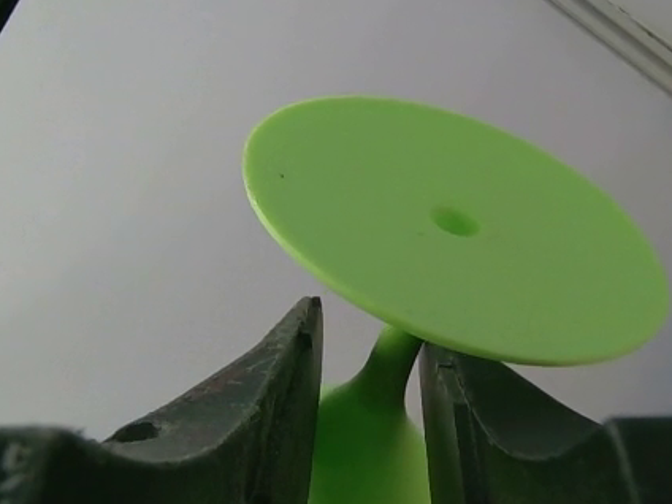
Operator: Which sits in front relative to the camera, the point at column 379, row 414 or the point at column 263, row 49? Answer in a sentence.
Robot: The closer one is the point at column 379, row 414.
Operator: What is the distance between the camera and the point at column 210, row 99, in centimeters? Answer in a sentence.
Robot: It's about 66.8 centimeters away.
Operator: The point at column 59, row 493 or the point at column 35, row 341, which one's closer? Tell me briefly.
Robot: The point at column 59, row 493.
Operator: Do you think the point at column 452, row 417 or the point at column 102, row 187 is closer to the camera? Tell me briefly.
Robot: the point at column 452, row 417
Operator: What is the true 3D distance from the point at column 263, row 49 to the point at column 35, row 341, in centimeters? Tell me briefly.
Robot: approx 42.5 centimeters
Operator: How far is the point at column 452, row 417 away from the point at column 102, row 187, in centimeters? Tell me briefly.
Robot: Roughly 67.3 centimeters.
